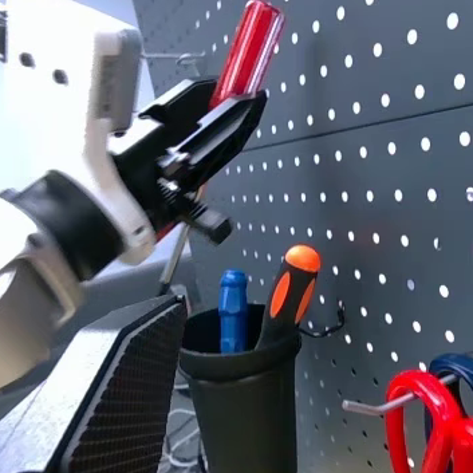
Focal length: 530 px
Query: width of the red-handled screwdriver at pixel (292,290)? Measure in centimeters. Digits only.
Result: 2.3
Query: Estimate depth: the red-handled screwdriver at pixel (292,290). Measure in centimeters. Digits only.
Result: 30.1
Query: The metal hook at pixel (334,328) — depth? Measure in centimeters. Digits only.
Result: 35.4
